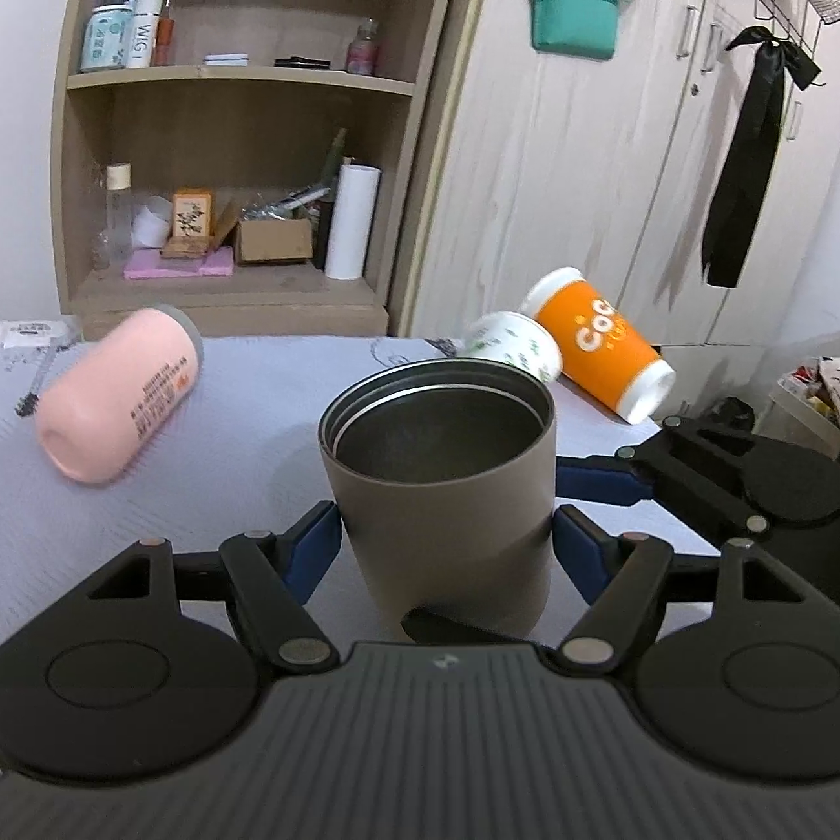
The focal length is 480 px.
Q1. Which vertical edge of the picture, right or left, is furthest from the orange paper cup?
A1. left

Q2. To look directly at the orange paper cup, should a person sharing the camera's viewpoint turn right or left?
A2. right

